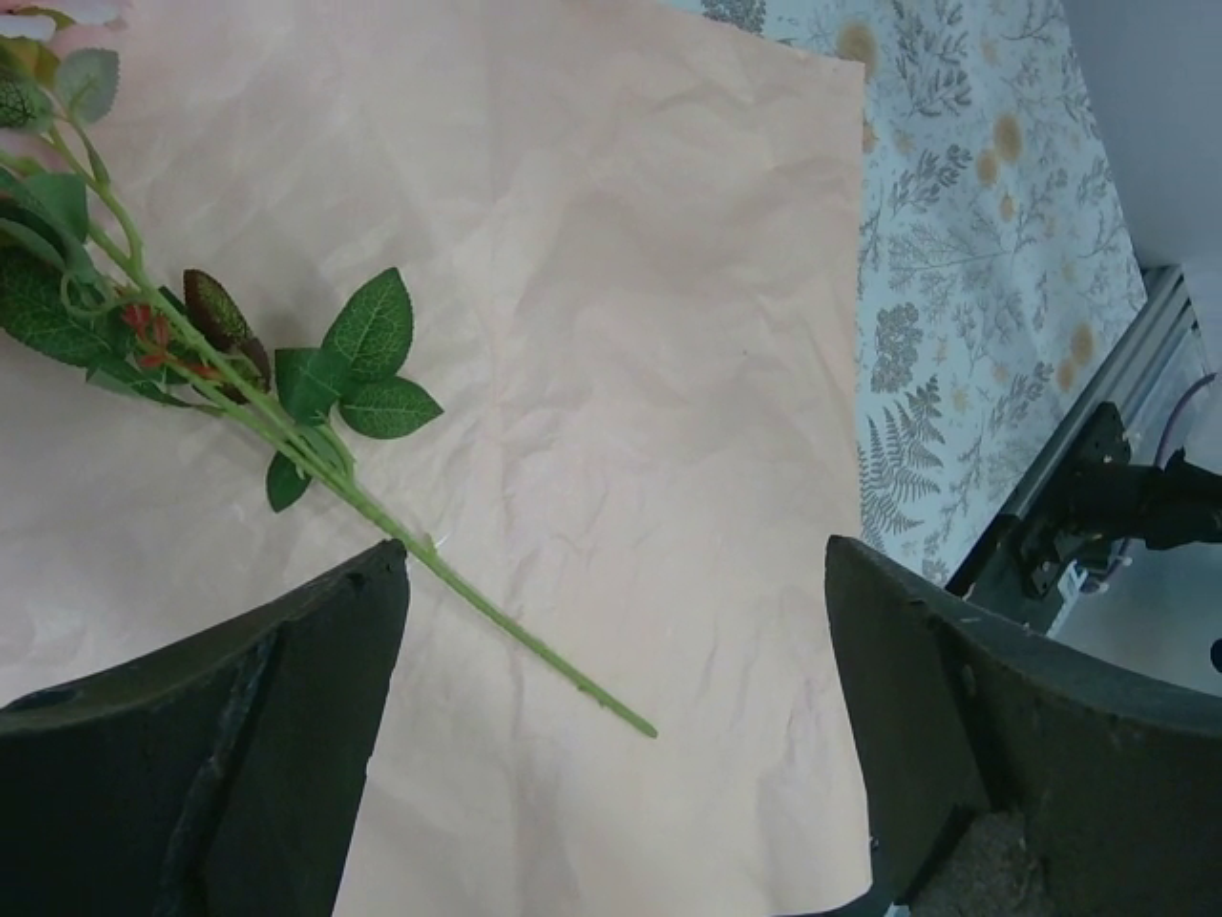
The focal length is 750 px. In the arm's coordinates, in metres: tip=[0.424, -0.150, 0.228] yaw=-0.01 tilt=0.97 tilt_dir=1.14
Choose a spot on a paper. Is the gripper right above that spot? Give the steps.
Paper: pixel (608, 190)
Spot straight below the gripper: (376, 502)
Error right in the picture ≈ 0.122 m
Error up in the picture ≈ 0.159 m
Picture right, in the arm's axes = (cos(yaw), sin(yaw)) = (cos(-0.01), sin(-0.01)) = (1.000, -0.010)
Picture up, in the arm's axes = (-sin(yaw), cos(yaw)) = (0.010, 1.000)
Move = error right · picture right + error up · picture up = 0.122 · (1.000, -0.010) + 0.159 · (0.010, 1.000) = (0.124, 0.158) m
Goal = tip + move = (0.424, -0.150) + (0.124, 0.158) = (0.548, 0.008) m
Distance to move = √(0.124² + 0.158²) = 0.201 m
Lined up (within 0.02 m)? 0.201 ≥ 0.02, so no
